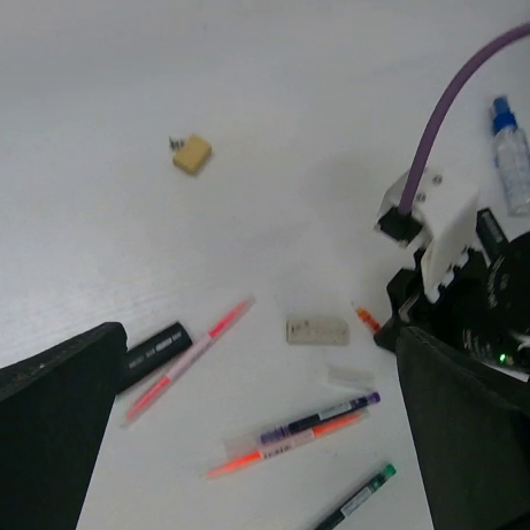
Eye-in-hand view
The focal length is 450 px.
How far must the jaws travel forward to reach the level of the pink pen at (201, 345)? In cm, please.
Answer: About 11.9 cm
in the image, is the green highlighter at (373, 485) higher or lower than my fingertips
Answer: Lower
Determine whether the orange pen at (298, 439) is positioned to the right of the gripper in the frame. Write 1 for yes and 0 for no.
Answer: 1
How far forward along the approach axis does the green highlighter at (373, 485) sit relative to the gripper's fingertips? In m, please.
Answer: About 0.026 m
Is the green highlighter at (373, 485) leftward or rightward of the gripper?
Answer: Right
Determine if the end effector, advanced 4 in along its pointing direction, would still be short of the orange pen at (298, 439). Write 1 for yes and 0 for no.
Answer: 0
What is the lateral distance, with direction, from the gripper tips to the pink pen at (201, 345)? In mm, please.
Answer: Left 57 mm
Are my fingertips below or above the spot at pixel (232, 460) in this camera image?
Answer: Above
